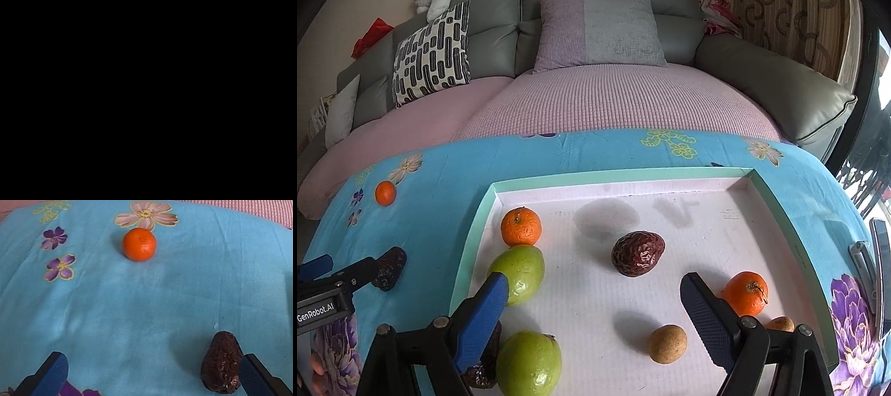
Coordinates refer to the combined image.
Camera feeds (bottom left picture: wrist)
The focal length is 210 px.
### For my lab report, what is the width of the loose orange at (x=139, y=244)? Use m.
Close to 0.037 meters.

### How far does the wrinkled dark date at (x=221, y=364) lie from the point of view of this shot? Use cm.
Around 13.3 centimeters.

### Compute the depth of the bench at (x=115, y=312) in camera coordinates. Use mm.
About 189 millimeters.

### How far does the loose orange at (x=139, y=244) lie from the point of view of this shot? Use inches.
Around 8.2 inches.

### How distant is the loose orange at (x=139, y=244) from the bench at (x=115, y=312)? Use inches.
Roughly 2.9 inches.

